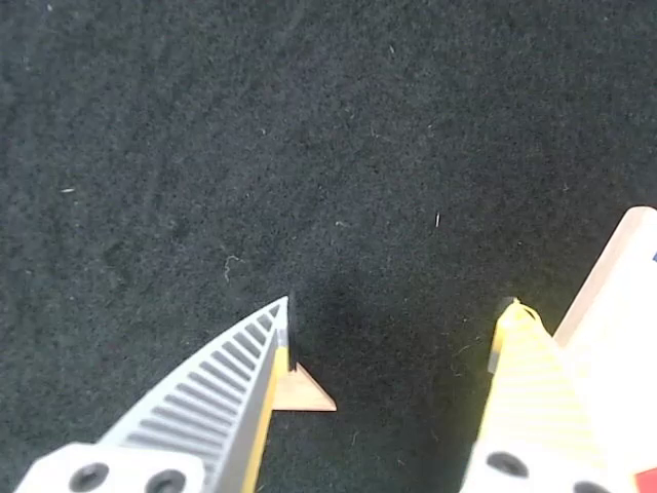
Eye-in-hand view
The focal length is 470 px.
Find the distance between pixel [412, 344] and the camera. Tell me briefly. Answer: Depth: 15.1 cm.
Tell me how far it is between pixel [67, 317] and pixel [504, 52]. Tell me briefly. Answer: roughly 15.8 cm
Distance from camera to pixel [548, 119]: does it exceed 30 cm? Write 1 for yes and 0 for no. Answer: 0
